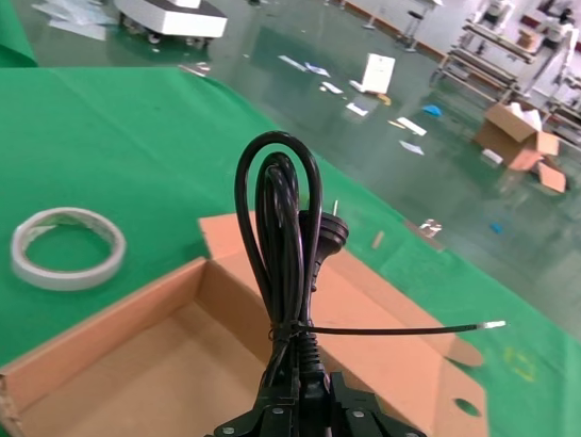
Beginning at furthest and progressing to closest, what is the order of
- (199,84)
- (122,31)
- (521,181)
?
(521,181) → (122,31) → (199,84)

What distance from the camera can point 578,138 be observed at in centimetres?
565.4

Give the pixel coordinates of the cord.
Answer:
(287,238)

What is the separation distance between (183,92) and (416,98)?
4338mm

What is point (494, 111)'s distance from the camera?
3799 millimetres

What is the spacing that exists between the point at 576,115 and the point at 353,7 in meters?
3.653

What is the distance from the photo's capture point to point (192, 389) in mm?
321

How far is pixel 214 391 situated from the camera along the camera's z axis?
0.326 m

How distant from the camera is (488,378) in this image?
0.468 m

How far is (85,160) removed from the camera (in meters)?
0.489

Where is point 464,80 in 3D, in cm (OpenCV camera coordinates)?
(252.9, -200.0, 606.7)

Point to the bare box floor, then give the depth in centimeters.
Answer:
(131, 379), 30.8 centimeters

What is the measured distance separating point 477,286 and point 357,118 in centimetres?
294.8

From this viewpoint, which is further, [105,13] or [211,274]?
[105,13]

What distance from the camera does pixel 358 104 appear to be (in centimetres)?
366.7

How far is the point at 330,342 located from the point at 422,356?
5.62 inches

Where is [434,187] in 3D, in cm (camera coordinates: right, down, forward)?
(104.3, -22.5, 301.8)

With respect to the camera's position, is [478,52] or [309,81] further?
[478,52]

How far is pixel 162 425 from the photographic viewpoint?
29.1 cm
